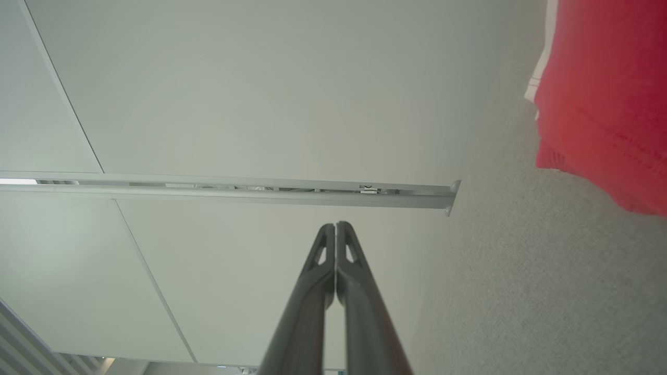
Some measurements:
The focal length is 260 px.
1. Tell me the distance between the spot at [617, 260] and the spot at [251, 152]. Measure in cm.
Around 51.4 centimetres.
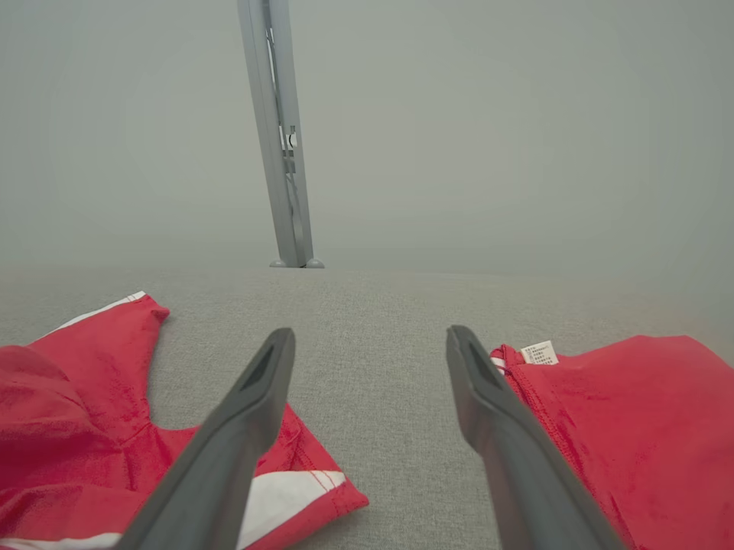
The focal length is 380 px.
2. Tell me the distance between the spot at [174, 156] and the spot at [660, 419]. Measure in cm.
Around 80.9 centimetres.
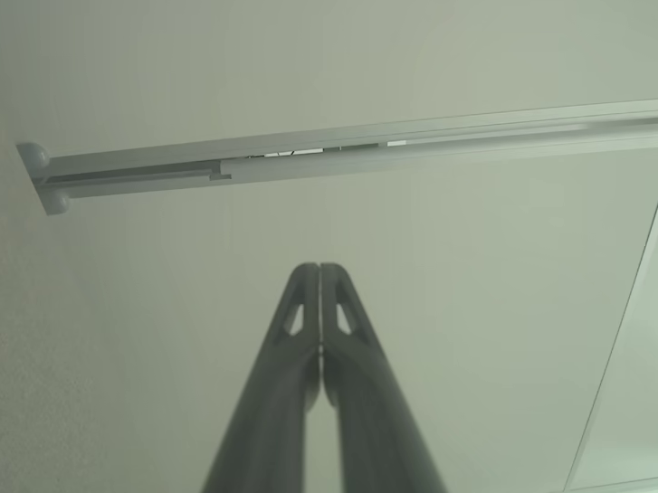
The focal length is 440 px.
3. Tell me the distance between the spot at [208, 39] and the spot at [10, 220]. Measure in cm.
Around 36.8 centimetres.
